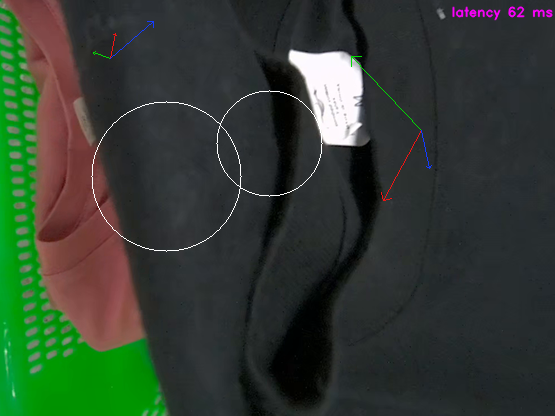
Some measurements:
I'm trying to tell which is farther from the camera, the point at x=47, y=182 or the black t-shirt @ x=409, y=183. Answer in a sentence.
The point at x=47, y=182 is farther.
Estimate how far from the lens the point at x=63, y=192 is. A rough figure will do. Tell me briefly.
Looks like 8 inches.
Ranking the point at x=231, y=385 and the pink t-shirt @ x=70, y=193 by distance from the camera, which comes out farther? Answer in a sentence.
The pink t-shirt @ x=70, y=193 is more distant.
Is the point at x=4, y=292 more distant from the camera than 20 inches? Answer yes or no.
no
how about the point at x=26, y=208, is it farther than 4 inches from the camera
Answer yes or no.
yes
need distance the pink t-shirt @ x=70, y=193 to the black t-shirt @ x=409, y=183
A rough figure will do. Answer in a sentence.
It's about 7 inches.
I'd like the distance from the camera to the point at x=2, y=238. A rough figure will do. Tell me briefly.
Approximately 8 inches.
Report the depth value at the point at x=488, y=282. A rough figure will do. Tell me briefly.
Close to 7 inches.
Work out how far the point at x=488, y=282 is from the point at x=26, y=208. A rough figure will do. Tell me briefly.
Looks like 9 inches.
